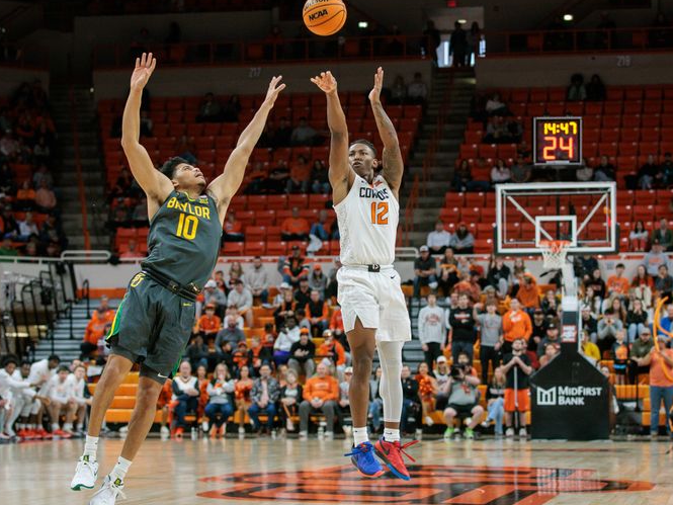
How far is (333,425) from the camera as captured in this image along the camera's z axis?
19587 mm

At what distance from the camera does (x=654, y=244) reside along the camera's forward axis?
22.3m

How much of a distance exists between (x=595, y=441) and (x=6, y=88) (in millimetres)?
21318

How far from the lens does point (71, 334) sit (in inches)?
935

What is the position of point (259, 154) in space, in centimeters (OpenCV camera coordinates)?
(-197, -252, 2894)

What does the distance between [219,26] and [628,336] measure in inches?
707

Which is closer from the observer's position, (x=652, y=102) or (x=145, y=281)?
(x=145, y=281)

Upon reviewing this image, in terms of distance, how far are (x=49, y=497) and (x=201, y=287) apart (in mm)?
2495

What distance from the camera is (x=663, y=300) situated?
1871 centimetres

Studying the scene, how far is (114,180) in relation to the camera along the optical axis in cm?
2894

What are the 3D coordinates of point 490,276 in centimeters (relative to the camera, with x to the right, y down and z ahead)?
(301, 48, 2198)

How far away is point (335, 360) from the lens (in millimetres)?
20247

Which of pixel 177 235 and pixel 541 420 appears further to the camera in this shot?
pixel 541 420

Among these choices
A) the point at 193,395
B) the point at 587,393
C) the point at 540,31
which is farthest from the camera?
the point at 540,31

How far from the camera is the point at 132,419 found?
7.25m

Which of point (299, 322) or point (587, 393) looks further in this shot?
point (299, 322)

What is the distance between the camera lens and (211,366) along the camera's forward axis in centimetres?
2093

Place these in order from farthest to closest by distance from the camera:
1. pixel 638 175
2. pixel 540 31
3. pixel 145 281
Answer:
pixel 540 31, pixel 638 175, pixel 145 281

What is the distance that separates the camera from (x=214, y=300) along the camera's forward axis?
22.3 metres

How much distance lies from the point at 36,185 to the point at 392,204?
21506 millimetres

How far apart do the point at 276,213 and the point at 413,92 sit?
5.93m

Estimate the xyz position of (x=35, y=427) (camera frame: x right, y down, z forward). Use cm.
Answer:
(-530, 309, 1993)

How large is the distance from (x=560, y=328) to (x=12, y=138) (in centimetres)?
1645
